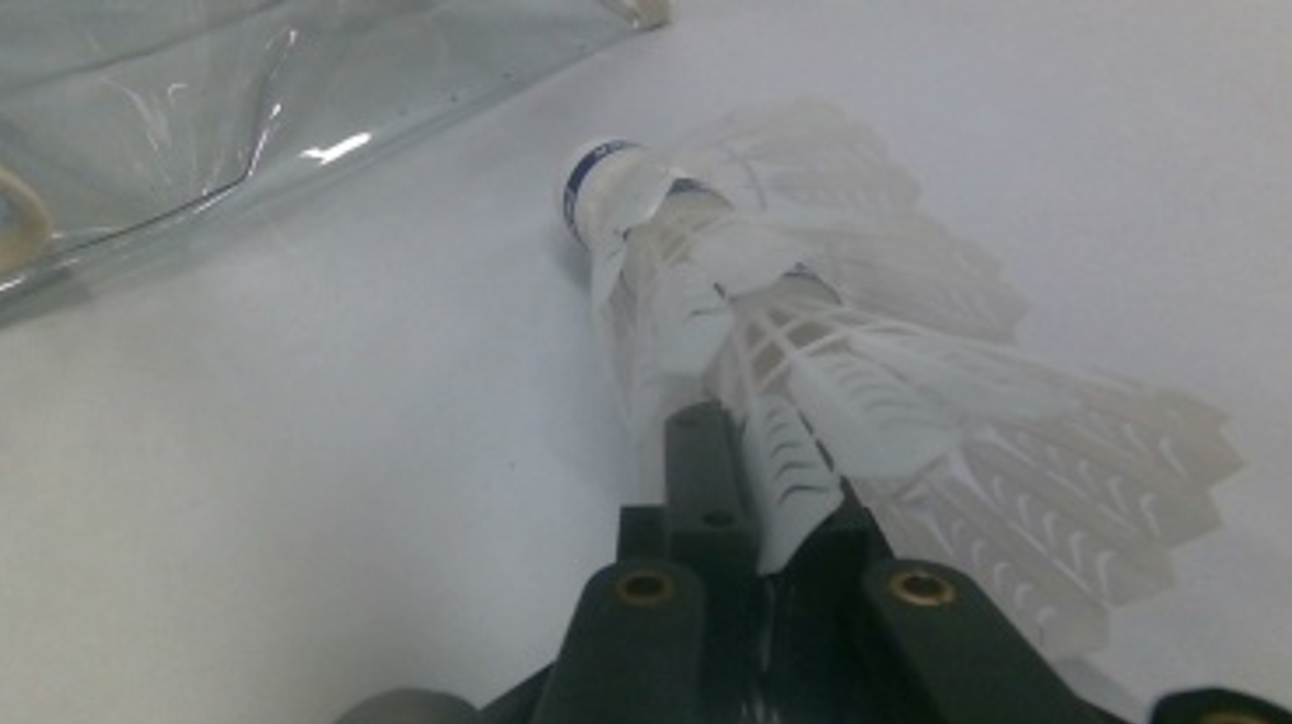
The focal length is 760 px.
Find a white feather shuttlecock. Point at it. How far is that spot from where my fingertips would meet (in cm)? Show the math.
Where the fingertips would meet: pixel (728, 463), depth ≈ 11.2 cm
White feather shuttlecock: pixel (796, 302), depth ≈ 11.4 cm
Ahead = object depth − fingertip depth = 11.4 − 11.2 = 0.2 cm
Right of the fingertips ≈ 1.0 cm
Down from the fingertips ≈ -2.4 cm
Straight-line distance = √(ahead² + right² + down²) = √(0.2² + 1.0² + (-2.4)²) = 2.6 cm
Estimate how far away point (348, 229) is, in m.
0.194
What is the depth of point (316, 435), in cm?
15.6
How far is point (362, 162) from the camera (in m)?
0.210
